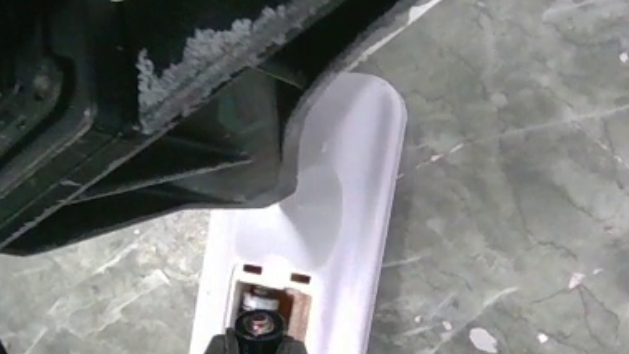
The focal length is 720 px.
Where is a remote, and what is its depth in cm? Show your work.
Pixel: (353, 186)
Edge pixels: (210, 225), (383, 254)
Apparent size = sqrt((383 - 210)**2 + (254 - 225)**2) = 175 px
True size ~ 4.8 cm
Distance = focal length * true size / apparent size = 720 * 4.8 / 175 = 19.7 cm
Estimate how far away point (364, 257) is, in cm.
18.9
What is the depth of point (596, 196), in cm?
18.6
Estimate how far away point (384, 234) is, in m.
0.191
